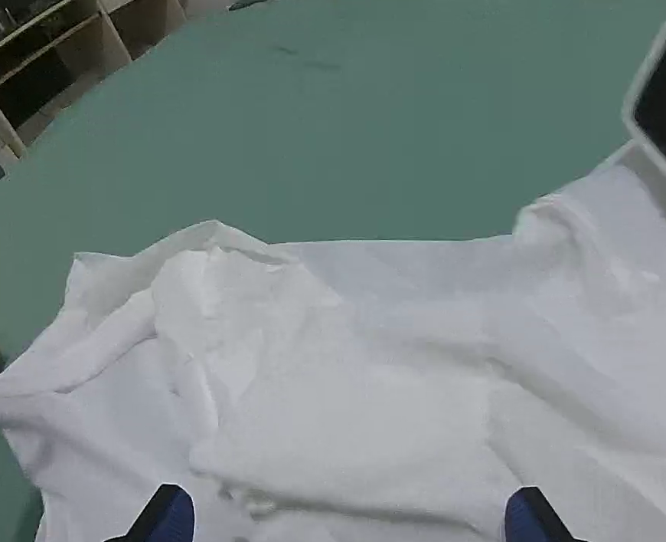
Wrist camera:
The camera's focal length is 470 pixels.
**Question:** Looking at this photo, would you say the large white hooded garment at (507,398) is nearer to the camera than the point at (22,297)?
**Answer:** Yes

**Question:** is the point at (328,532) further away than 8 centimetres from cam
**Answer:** Yes

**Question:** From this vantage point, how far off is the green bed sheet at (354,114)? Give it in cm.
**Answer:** 40.2 centimetres

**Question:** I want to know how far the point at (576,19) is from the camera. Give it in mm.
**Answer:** 464 millimetres

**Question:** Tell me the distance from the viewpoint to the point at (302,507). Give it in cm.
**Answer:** 16.2 centimetres

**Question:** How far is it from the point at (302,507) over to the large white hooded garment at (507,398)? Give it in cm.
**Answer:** 9.0 centimetres

